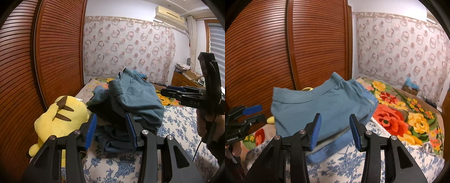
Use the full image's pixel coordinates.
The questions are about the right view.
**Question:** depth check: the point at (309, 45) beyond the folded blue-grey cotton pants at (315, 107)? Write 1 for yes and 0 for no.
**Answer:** 1

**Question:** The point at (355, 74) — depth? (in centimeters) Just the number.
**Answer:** 218.6

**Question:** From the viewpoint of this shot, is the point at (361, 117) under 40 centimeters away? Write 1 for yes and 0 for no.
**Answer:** 1

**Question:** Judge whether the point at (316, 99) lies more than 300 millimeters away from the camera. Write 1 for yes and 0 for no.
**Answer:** 0

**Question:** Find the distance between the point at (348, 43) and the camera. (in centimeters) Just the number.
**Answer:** 95.9

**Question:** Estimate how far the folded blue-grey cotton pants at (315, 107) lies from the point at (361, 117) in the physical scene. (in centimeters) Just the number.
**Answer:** 10.2

